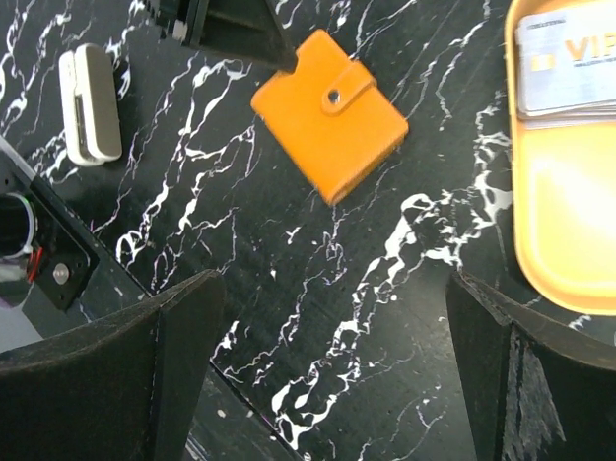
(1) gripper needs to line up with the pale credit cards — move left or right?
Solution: right
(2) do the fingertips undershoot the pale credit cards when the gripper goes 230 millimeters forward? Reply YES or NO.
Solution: NO
